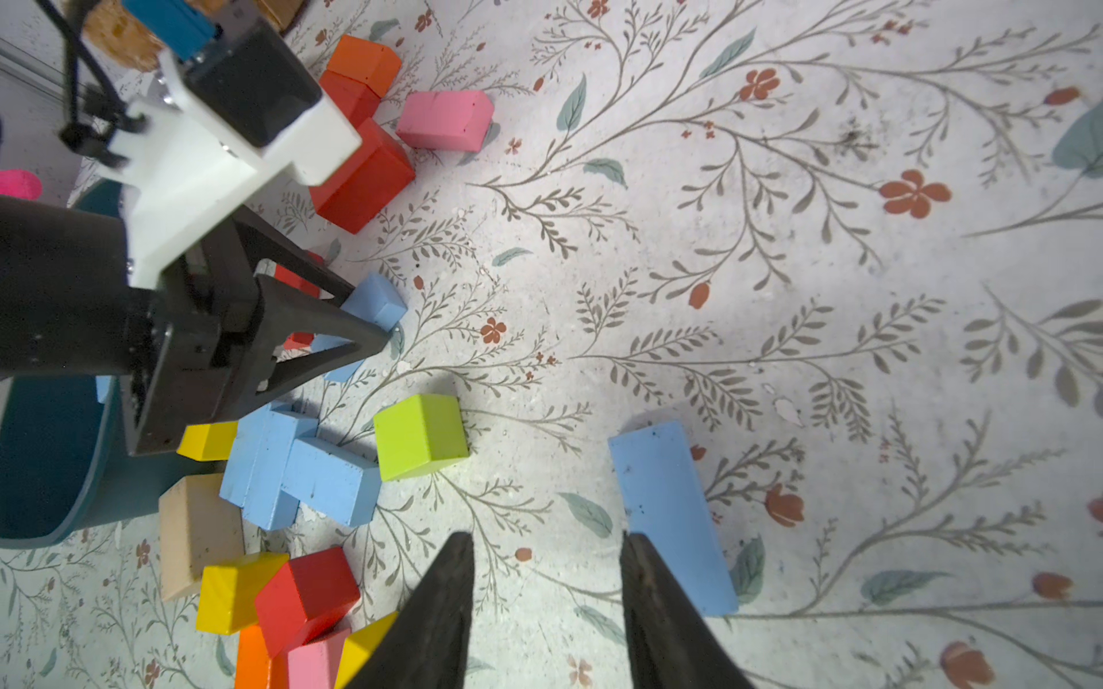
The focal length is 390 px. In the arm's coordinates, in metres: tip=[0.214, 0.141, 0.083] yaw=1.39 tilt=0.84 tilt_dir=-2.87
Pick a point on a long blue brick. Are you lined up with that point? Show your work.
Long blue brick: pixel (668, 513)
Going straight down, the gripper lands at: (627, 514)
Gap right in the image ≈ 0.019 m
Gap up in the image ≈ 0.003 m
Image right, in the arm's axes = (cos(yaw), sin(yaw)) = (cos(1.39), sin(1.39)) = (0.180, 0.984)
Image up, in the arm's axes = (-sin(yaw), cos(yaw)) = (-0.984, 0.180)
Move = gap right * image right + gap up * image up = 0.019 * (0.180, 0.984) + 0.003 * (-0.984, 0.180) = (0.000, 0.019) m
Goal = tip + move = (0.214, 0.141) + (0.000, 0.019) = (0.214, 0.160) m
Distance to move = sqrt(0.000^2 + 0.019^2) = 0.019 m
Lined up (within 0.02 m)? 0.019 < 0.02, so yes
